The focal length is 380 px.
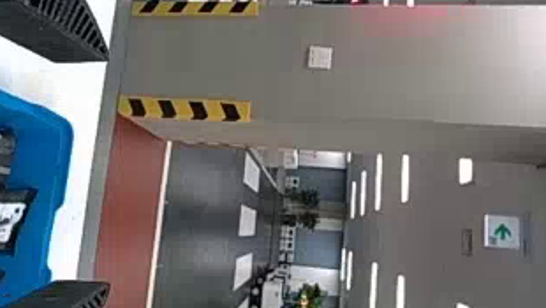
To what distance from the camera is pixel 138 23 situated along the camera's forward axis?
2.305m

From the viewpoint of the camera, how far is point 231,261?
6239 mm

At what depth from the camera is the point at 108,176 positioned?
7.731 ft

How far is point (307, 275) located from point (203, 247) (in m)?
9.734

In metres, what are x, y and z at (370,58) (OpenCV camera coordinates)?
(0.527, -0.515, 2.135)

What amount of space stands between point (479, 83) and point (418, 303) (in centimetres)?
399.2

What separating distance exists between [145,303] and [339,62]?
2.382 metres

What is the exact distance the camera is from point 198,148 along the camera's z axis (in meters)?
4.114

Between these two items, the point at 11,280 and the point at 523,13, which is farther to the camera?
the point at 523,13

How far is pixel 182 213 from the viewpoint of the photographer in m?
3.727

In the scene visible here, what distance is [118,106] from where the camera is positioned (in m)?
2.231

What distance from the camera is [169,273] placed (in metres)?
3.497

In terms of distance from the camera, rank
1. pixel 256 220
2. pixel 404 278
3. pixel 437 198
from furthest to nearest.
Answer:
pixel 256 220 → pixel 404 278 → pixel 437 198

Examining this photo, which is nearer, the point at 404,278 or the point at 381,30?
the point at 381,30

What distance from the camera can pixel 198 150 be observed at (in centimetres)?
411.7

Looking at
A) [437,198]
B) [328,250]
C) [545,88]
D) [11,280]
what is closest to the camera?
[11,280]

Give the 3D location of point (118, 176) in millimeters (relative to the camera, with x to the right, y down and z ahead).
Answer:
(-1028, 154, 2483)

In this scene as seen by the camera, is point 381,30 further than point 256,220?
No

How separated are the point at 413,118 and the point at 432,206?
10.829ft

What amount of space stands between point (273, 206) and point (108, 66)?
10.026 m

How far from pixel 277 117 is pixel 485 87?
1.081 metres

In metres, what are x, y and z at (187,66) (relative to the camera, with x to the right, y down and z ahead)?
(-0.499, -0.510, 2.215)

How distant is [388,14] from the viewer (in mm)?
2186
